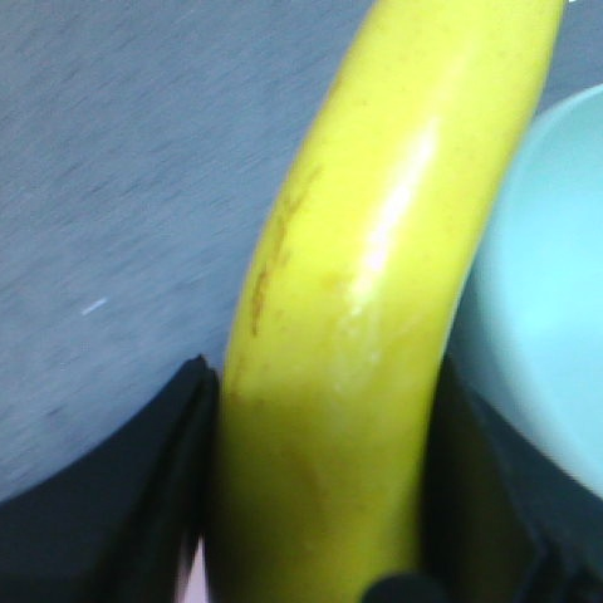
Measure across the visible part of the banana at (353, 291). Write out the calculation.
True size ≈ 3.6 cm
Opposite edges: (251, 265), (452, 317)
Size in the image = √((452 - 251)² + (317 - 265)²) = 208 px
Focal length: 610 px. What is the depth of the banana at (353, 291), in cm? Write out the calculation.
Depth = focal length × true size / size in the image = 610 × 3.6 / 208 = 10.6 cm
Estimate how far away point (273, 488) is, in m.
0.098
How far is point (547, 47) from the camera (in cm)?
11.9
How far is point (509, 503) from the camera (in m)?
0.078
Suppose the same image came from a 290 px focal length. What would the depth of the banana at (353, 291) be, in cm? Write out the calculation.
Depth = focal length × true size / size in the image = 290 × 3.6 / 208 = 5.0 cm
